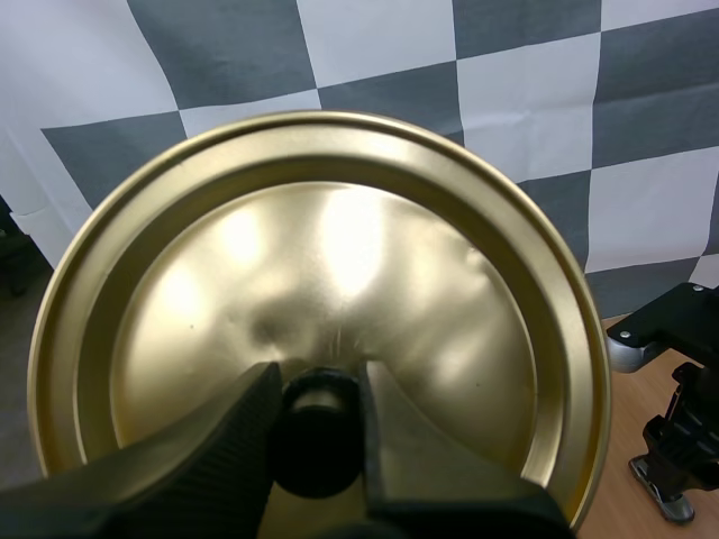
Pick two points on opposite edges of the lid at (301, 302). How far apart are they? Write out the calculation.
True size ≈ 16.7 cm
Edges: (53, 279), (601, 331)
Apparent size = √((601 − 53)² + (331 − 279)²) = 550 px
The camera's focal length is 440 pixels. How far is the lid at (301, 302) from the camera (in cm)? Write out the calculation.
Distance from the camera = focal length × true size ÷ apparent size = 440 × 16.7 ÷ 550 = 13.4 cm
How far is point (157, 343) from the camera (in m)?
0.14
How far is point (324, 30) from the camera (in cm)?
45.6
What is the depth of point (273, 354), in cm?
14.1
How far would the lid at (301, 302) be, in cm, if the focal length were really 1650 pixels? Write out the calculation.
Distance from the camera = focal length × true size ÷ apparent size = 1650 × 16.7 ÷ 550 = 50.1 cm
